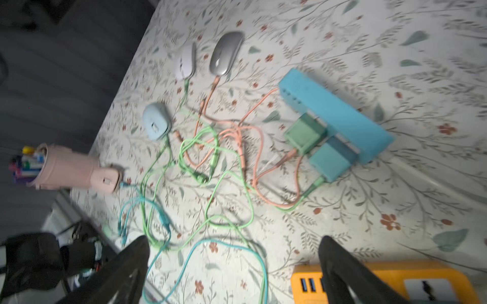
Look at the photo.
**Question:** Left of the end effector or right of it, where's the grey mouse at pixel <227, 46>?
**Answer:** left

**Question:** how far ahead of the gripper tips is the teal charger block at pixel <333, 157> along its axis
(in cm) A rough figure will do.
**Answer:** around 14cm

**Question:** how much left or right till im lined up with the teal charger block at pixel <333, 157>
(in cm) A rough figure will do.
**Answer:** right: 13cm

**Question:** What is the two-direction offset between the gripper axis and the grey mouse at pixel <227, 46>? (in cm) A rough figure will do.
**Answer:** left: 2cm and up: 11cm

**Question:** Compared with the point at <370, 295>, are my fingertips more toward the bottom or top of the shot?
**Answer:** top

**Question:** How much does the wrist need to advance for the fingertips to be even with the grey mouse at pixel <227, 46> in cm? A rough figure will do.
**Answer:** around 37cm

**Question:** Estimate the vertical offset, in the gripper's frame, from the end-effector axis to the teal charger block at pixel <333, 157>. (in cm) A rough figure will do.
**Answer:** down: 2cm

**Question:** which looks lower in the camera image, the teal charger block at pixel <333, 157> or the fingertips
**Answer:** the fingertips

